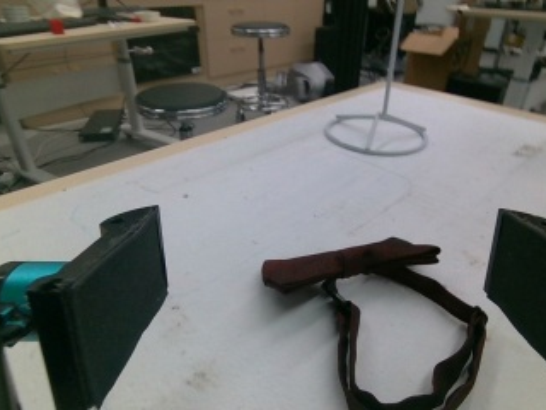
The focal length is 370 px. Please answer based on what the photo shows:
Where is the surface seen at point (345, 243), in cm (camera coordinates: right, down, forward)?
(6.0, 3.2, 30.2)

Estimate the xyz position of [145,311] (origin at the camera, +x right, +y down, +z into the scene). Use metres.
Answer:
(-0.029, 0.024, 0.085)

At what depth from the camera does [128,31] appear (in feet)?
4.547

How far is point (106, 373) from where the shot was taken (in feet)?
0.224

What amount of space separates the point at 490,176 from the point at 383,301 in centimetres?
24.5

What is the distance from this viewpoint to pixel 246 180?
15.53 inches

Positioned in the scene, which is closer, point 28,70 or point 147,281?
point 147,281

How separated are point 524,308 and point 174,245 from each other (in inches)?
10.20

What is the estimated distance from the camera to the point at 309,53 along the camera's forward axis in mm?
3391

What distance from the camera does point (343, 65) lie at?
91.18 inches

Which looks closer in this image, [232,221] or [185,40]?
[232,221]

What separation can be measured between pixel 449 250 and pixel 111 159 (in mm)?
1923

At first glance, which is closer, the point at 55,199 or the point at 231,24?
the point at 55,199

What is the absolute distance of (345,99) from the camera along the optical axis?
2.060ft

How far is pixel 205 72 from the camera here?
2.907 meters

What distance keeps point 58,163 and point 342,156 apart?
186.5 cm

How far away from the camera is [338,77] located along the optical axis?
2.379m
